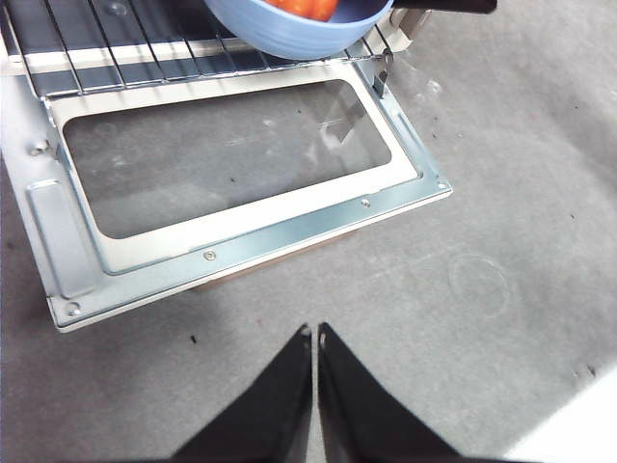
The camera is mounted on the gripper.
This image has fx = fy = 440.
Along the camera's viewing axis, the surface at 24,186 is 0.24 m out.
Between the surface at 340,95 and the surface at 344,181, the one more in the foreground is the surface at 344,181.
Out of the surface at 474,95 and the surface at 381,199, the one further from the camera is the surface at 474,95.
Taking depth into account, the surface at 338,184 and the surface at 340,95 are 0.14 m apart.
